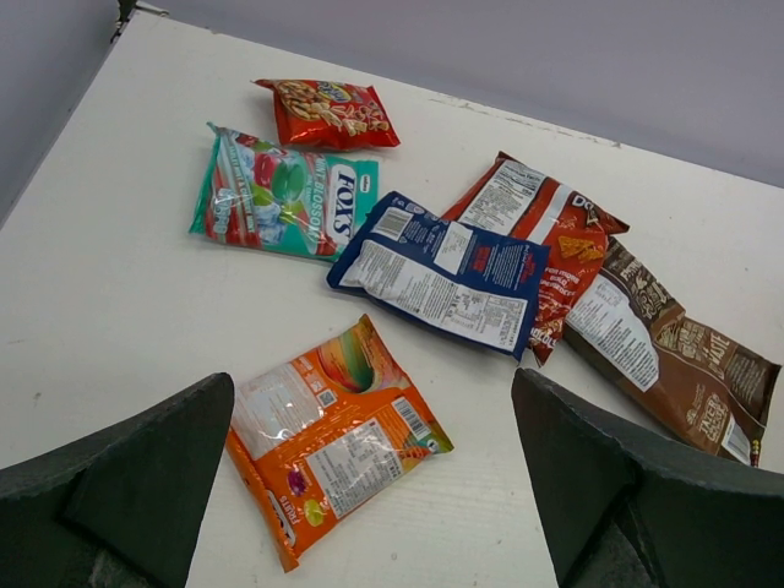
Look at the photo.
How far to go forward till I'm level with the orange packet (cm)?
approximately 7.9 cm
